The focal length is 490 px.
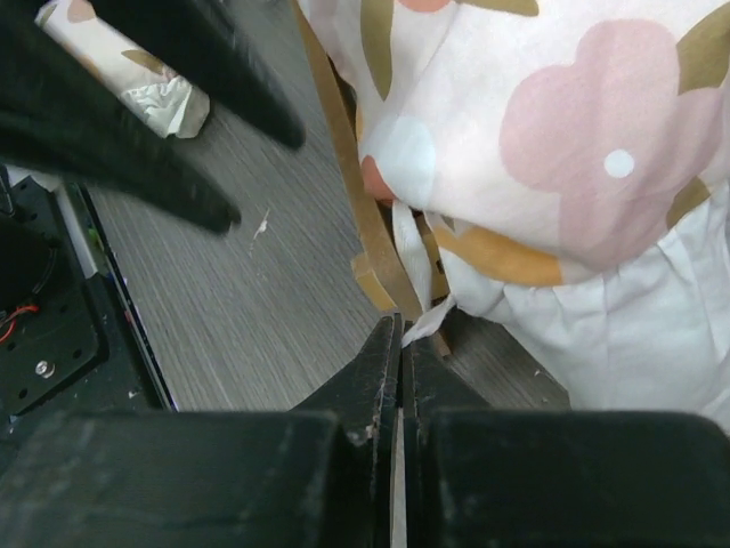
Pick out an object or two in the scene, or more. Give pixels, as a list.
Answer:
- thin white tie [423,325]

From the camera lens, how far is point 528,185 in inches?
4.69

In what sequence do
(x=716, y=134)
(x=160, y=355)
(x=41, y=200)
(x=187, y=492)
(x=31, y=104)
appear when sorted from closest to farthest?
(x=187, y=492)
(x=31, y=104)
(x=716, y=134)
(x=160, y=355)
(x=41, y=200)

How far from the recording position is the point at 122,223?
384 millimetres

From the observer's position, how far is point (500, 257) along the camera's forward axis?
135 mm

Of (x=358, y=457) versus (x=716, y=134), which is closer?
(x=358, y=457)

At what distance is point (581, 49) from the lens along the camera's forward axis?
11.7 centimetres

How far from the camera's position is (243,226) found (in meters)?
0.343

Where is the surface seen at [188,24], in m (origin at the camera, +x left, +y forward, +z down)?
(0.040, 0.116, -0.057)

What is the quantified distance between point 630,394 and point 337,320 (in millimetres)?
173

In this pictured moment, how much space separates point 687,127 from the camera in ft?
0.375

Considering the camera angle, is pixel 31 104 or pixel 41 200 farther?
pixel 41 200

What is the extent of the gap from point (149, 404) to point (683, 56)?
309 mm

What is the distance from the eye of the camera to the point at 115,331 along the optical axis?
1.106 feet

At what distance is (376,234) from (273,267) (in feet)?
0.499

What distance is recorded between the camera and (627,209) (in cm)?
11.9

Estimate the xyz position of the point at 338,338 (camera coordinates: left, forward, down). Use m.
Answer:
(0.015, 0.283, 0.037)

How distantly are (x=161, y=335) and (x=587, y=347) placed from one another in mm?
269
